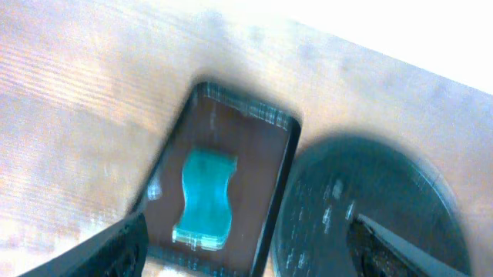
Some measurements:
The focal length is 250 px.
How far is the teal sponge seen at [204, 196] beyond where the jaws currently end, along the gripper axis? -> roughly 0.201 metres
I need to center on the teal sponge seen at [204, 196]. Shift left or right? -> left
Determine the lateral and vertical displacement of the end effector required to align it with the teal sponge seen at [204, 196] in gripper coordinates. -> left: 0.060 metres, down: 0.149 metres
